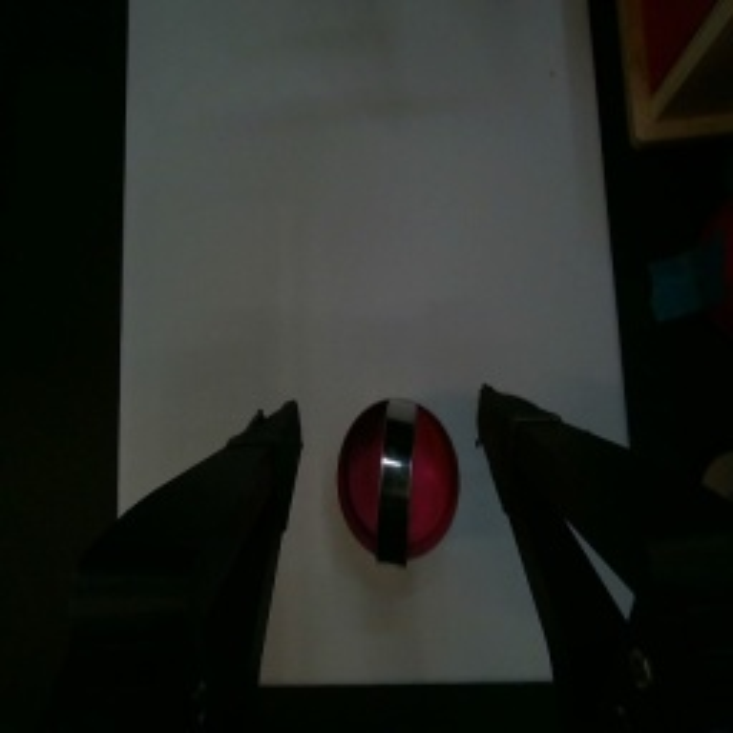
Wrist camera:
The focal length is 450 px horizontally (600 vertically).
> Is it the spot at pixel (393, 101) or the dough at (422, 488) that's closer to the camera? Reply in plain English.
The closer one is the dough at (422, 488).
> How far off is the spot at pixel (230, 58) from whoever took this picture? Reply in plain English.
It's 10.4 inches away.
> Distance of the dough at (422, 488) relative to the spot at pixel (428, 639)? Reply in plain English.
2.4 inches
